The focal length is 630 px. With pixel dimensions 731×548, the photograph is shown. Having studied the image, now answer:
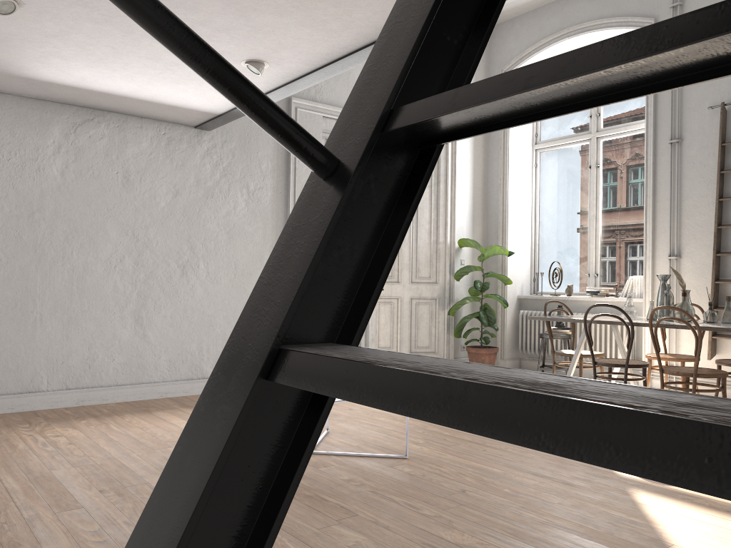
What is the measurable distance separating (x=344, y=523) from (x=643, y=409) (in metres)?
2.65

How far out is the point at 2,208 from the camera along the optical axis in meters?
4.87

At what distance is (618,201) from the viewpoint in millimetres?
7333

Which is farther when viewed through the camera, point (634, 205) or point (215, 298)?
point (634, 205)

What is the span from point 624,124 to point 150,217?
209 inches

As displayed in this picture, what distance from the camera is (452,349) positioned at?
782 centimetres

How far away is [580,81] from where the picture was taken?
445 millimetres

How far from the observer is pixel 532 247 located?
8223 mm

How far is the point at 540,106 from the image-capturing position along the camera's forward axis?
1.66 feet

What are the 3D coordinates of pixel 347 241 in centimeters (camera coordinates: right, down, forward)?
(-2, -3, 58)

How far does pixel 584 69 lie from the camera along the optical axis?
1.36 ft

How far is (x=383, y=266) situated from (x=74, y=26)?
3.71 metres

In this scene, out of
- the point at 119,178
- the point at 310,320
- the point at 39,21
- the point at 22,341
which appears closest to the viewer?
the point at 310,320

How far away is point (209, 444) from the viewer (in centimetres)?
50

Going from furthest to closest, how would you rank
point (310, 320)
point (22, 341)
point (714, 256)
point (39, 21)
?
point (714, 256) → point (22, 341) → point (39, 21) → point (310, 320)

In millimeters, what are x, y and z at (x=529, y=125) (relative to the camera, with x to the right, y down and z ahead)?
(2128, -2004, 8223)

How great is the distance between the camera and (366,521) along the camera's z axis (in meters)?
2.75

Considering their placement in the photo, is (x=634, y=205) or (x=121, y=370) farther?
(x=634, y=205)

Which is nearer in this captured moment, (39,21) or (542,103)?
(542,103)

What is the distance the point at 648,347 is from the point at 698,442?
6849 millimetres

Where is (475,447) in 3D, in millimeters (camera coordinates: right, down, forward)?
(701, 1076, 4047)

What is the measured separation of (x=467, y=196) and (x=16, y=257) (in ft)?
16.9

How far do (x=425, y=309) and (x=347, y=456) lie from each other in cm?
412
